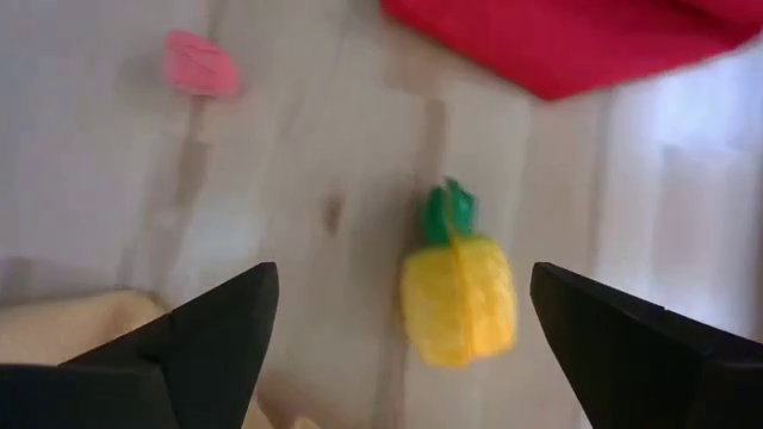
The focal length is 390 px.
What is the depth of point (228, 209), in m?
0.18
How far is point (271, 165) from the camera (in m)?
0.18
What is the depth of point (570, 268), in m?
0.21
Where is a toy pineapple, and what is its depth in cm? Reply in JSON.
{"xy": [459, 297], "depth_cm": 15.2}
